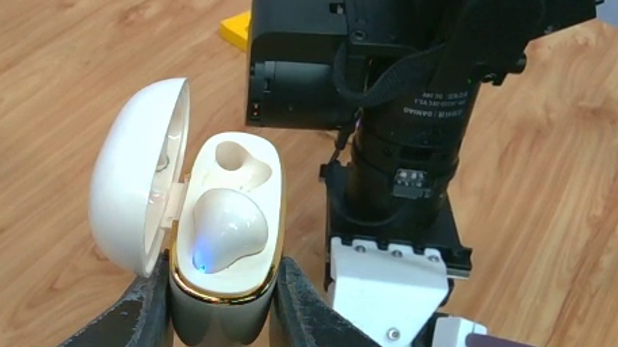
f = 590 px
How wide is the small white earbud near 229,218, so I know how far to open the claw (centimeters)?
Approx. 1.4 centimeters
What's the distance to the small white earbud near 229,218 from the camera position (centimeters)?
Approx. 11.4 centimeters
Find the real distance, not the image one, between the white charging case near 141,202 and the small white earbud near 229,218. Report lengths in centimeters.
Approx. 1.8 centimeters
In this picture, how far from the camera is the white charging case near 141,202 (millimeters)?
Approx. 108 millimeters
